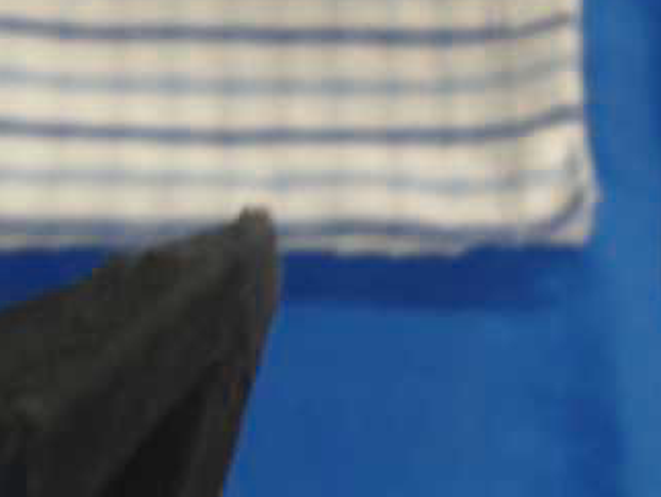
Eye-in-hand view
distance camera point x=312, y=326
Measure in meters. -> That's 0.306 metres.
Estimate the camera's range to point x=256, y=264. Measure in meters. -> About 0.151 metres from the camera.
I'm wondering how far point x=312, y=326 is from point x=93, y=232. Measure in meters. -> 0.057 metres
